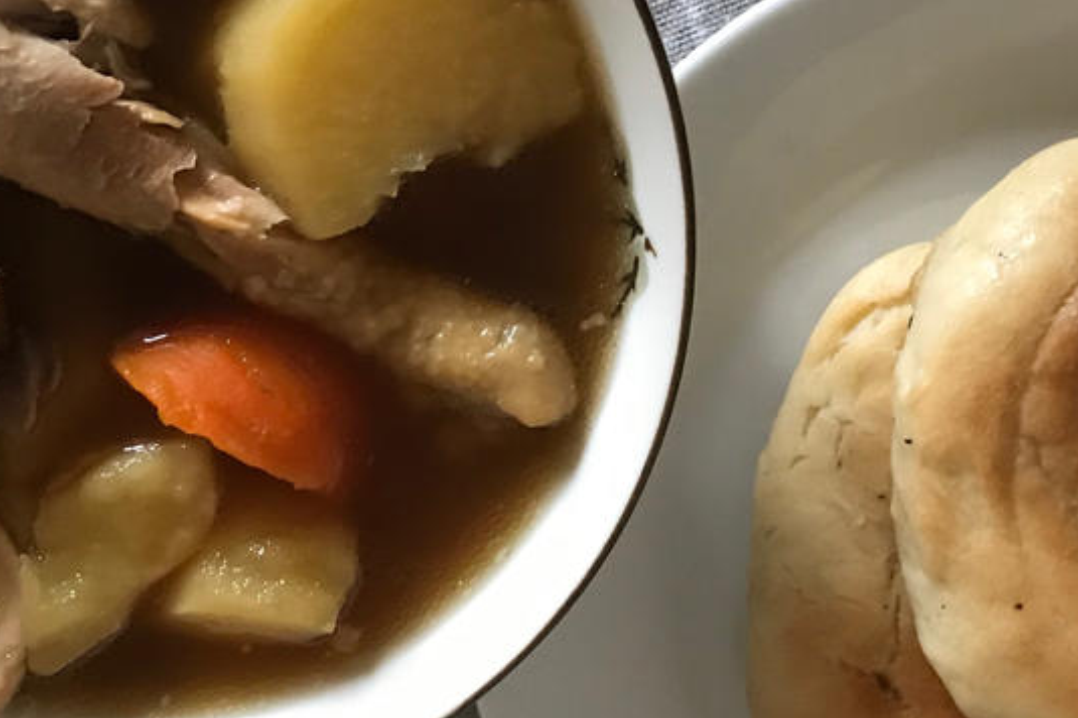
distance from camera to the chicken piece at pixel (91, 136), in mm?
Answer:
355
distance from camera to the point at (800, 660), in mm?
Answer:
401
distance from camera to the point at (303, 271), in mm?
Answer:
365
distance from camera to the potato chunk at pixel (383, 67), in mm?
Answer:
354
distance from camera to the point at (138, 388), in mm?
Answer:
366
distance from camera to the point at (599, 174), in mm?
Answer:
364
